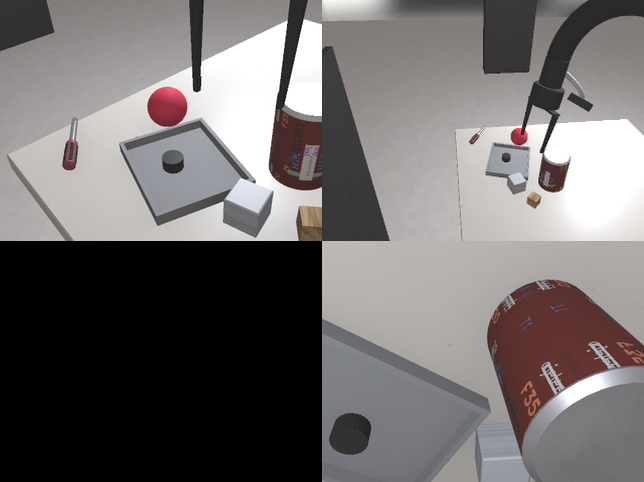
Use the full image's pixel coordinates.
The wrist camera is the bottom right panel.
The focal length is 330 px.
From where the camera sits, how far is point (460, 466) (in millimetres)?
292

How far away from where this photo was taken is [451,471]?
294 millimetres

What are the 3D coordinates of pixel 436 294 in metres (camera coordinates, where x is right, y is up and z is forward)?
(-0.030, 0.042, 0.207)

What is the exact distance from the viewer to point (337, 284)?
0.195 meters

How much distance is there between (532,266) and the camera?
20.6 cm

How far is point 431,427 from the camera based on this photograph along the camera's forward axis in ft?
0.851

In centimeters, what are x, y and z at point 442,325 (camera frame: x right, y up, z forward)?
(-2.7, 2.4, 21.8)

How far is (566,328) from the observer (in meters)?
0.153

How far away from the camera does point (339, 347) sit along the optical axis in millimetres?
198

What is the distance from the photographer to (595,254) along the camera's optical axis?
208 mm

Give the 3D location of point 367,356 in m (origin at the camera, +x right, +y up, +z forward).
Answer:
(-0.073, 0.003, 0.204)

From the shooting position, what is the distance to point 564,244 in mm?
202

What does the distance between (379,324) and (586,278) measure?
0.136 meters

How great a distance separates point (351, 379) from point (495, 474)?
127 millimetres
